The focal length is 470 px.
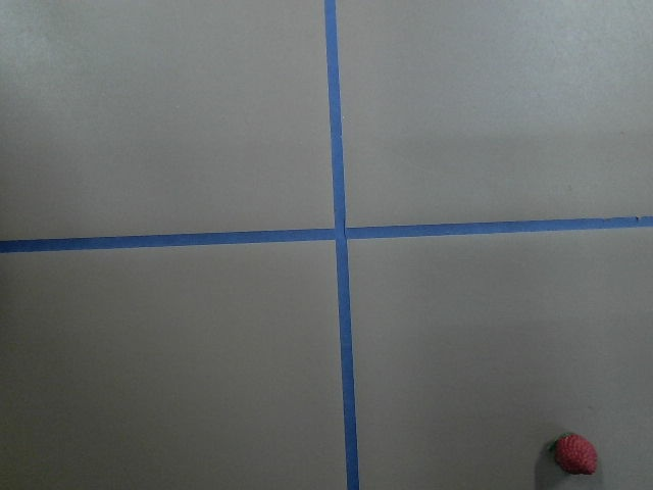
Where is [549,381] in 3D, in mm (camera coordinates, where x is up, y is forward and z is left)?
(-114, 405, -190)

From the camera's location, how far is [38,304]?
1.275 feet

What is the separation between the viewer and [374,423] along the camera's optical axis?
1.296 feet

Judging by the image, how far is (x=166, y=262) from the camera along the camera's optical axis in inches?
15.60

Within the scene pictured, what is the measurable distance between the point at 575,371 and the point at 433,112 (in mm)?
255

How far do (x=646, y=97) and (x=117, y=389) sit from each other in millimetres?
526

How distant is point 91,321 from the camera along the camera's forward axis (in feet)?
1.280

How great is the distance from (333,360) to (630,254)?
0.277 m

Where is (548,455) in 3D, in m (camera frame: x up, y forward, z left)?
(-0.176, 0.401, -0.187)

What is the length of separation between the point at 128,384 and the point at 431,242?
10.96 inches

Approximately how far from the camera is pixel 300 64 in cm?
41.4

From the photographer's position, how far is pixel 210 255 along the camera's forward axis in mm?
398

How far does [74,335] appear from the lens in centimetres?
38.9

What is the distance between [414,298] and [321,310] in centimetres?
8.0

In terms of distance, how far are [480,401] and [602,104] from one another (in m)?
0.285

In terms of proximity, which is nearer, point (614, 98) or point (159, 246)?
point (159, 246)

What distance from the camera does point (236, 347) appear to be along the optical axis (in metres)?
0.394

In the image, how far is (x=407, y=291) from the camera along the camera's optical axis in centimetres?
40.4

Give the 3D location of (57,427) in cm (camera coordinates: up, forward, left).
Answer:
(-14.5, 38.3, 21.8)

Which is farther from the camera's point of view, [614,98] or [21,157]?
[614,98]
